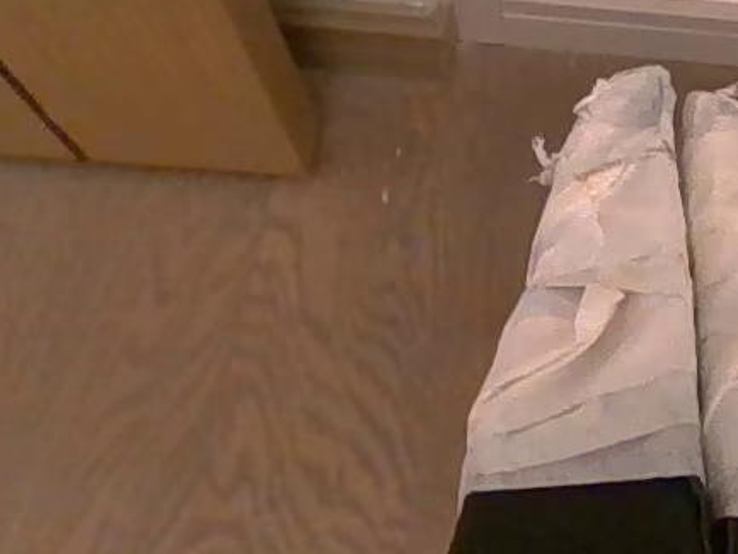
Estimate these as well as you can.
For this image, determine the depth of the spot at pixel x=529, y=5.
(1) 24.4 cm (2) 42.7 cm (3) 74.4 cm (4) 14.0 cm
Answer:
3
quick q: the spot at pixel x=362, y=398 under 40 cm from the cam?
(1) No (2) Yes
Answer:
1
Find the depth of the spot at pixel x=11, y=350.
(1) 76.5 cm (2) 42.6 cm
Answer:
1
Please estimate how far the spot at pixel x=362, y=398 lies from the spot at pixel x=176, y=484.
(1) 12.2 cm (2) 7.8 cm
Answer:
1
